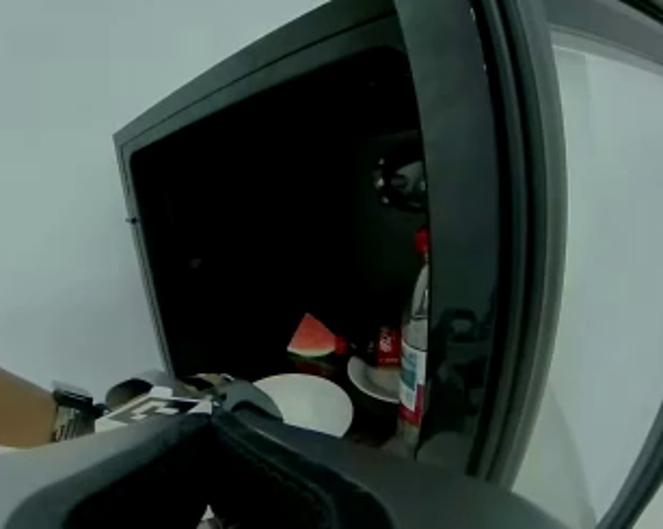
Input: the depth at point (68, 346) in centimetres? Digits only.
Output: 47.8
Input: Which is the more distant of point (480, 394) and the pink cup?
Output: Not in this picture
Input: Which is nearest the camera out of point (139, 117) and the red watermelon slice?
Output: point (139, 117)
